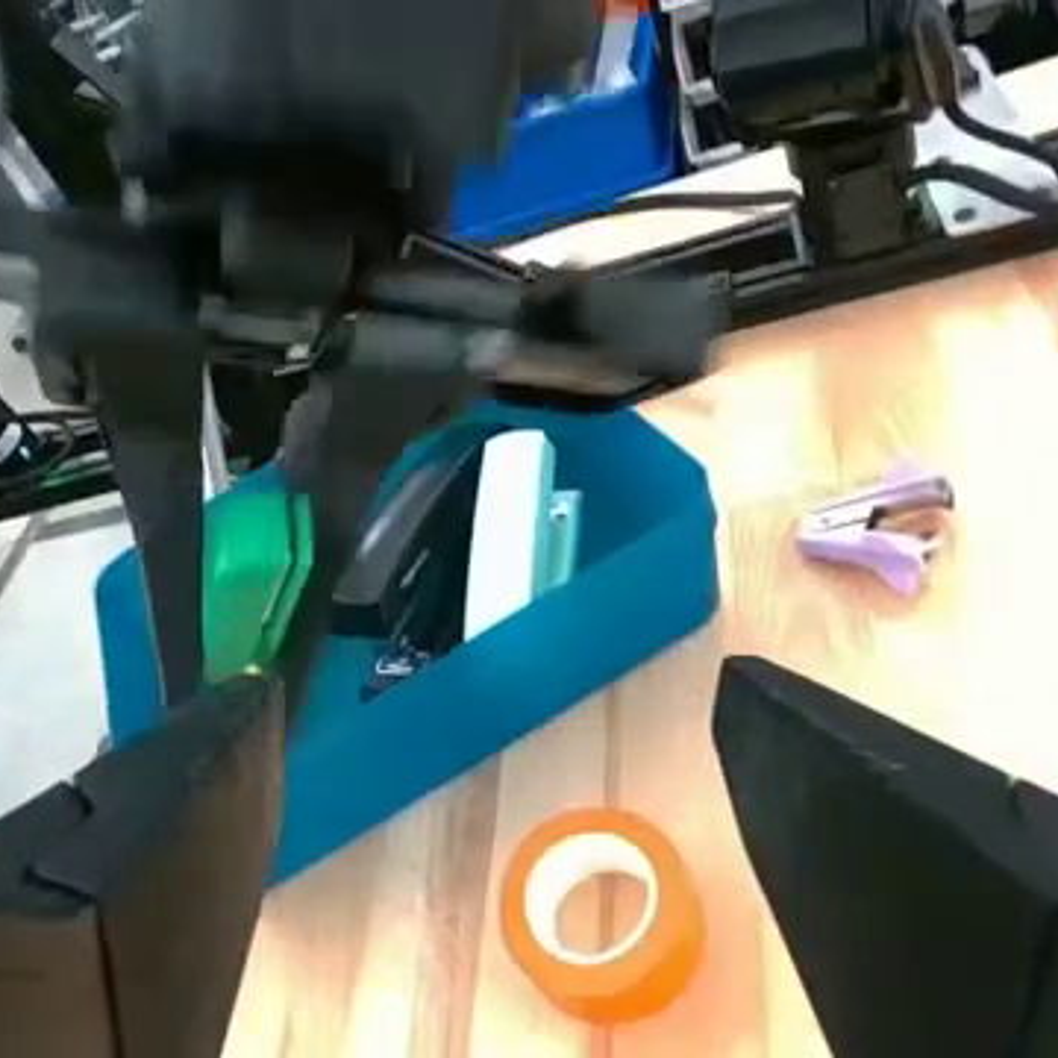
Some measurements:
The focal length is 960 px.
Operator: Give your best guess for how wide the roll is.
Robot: 6.5 cm.
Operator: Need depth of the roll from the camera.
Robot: 27.9 cm.
